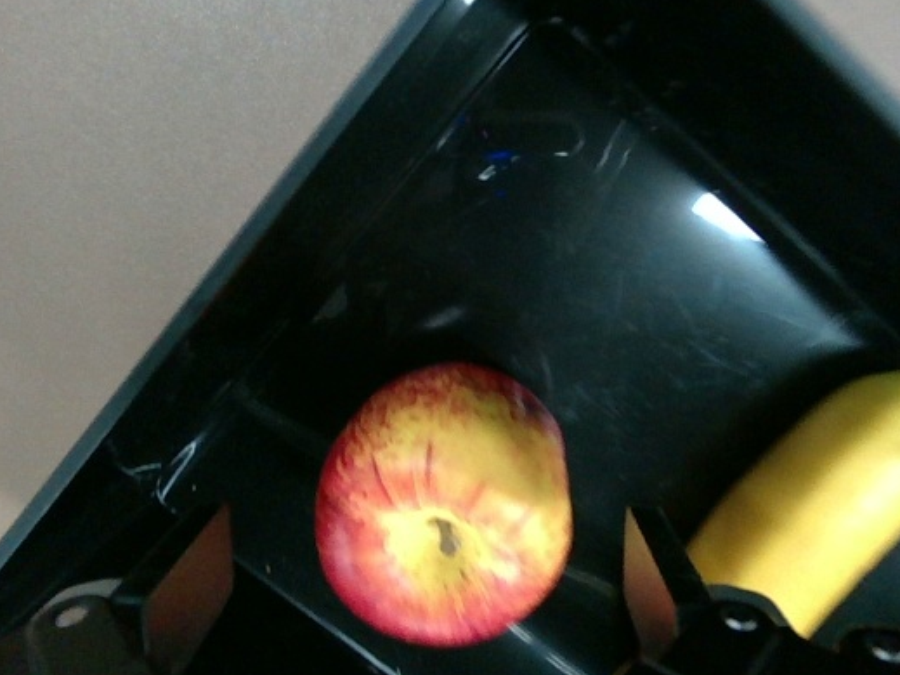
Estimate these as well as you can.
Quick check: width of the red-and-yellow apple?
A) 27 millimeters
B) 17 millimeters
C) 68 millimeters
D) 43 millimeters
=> C
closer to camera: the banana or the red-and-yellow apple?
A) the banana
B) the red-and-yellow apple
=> B
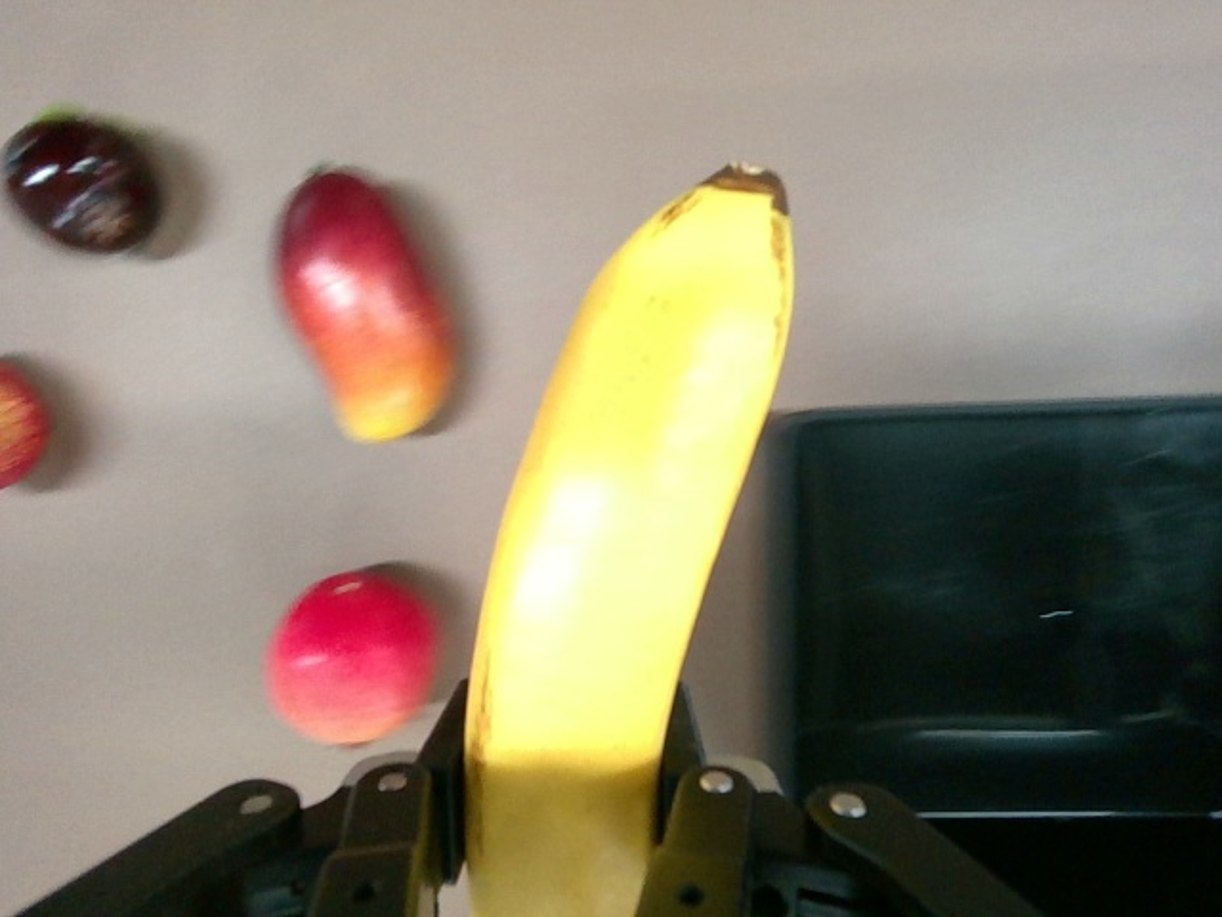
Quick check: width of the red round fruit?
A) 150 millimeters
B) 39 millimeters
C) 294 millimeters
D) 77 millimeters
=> D
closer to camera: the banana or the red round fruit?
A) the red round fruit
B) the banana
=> B
